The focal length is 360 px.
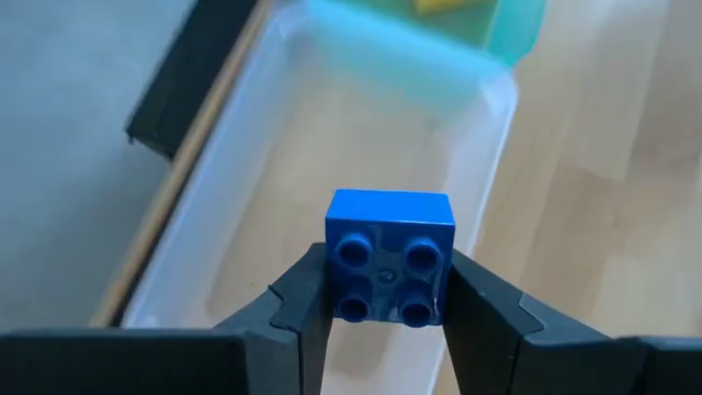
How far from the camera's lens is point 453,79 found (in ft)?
0.828

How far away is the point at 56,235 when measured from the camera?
969mm

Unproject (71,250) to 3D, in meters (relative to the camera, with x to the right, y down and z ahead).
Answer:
(-0.775, 0.134, 0.964)

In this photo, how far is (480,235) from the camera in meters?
0.233

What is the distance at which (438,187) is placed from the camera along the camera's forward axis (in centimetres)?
23.7

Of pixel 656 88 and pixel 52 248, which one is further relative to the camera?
pixel 52 248

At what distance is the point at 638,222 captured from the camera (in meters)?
0.241

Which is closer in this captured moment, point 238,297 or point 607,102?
point 238,297

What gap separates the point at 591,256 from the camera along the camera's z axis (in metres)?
0.235

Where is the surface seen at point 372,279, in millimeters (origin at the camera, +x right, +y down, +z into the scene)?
(5, 20, 92)

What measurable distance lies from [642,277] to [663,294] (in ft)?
0.055

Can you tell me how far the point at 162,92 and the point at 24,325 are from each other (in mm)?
784

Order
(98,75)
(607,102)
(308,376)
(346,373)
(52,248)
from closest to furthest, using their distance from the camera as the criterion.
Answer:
(308,376)
(346,373)
(607,102)
(52,248)
(98,75)

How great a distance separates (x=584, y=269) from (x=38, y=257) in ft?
4.085

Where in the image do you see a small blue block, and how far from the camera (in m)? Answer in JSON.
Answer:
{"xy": [388, 256], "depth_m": 0.090}

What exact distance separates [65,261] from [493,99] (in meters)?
1.156

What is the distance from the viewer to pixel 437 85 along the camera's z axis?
251 mm

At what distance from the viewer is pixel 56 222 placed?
0.977 meters
